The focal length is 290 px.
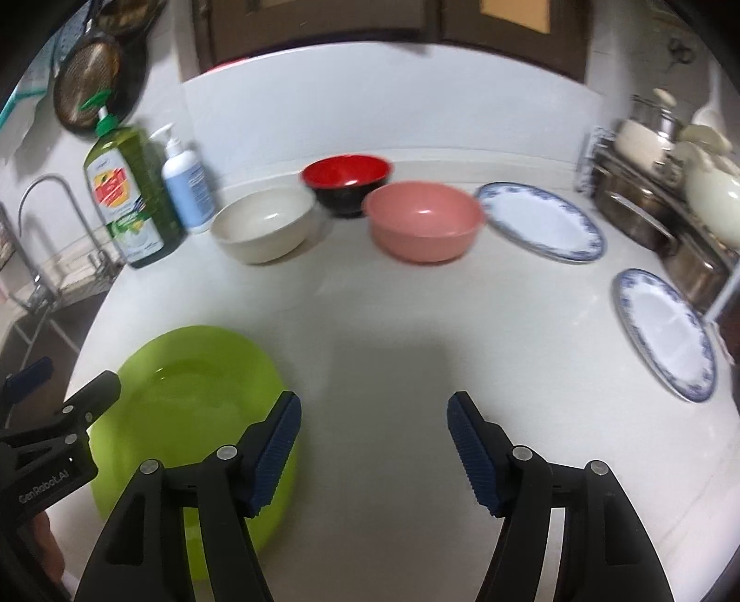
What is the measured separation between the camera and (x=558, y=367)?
20.7 cm

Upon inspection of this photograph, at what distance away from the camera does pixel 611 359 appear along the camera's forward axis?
0.20 m

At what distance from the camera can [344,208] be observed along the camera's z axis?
341 millimetres

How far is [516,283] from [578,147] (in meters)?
0.43

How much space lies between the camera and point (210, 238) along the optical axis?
0.37 m

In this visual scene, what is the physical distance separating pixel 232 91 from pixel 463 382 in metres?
0.47

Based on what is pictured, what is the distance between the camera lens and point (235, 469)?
0.205 ft

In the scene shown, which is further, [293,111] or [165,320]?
[293,111]

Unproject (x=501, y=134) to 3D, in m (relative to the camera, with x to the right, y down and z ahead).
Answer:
(0.228, -0.297, 0.402)

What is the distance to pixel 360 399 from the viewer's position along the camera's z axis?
202mm

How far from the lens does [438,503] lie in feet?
0.48

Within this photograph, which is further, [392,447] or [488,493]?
[392,447]

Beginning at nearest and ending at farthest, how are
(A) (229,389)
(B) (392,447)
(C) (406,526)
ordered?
(C) (406,526) → (B) (392,447) → (A) (229,389)

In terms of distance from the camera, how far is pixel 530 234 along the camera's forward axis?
1.124ft

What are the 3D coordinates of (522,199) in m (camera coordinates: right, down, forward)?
(0.256, -0.175, 0.415)

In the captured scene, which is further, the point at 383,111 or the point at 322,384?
the point at 383,111

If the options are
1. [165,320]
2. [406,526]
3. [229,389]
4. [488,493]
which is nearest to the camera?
[488,493]

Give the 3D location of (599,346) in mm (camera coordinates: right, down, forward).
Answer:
(231, 42, 216)

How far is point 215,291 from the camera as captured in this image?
29.1 centimetres

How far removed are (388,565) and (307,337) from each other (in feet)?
0.62

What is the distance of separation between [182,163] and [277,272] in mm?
228

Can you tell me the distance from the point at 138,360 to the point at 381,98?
45.0 centimetres

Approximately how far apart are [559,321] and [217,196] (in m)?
0.51
